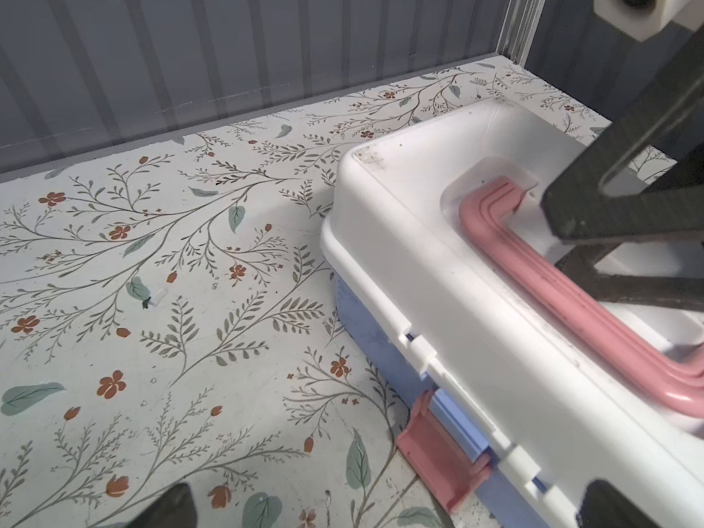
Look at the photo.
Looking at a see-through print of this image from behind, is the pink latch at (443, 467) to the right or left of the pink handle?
Right.
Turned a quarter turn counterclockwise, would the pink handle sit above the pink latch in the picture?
Yes.
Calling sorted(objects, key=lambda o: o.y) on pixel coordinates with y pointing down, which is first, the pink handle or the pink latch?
The pink handle.
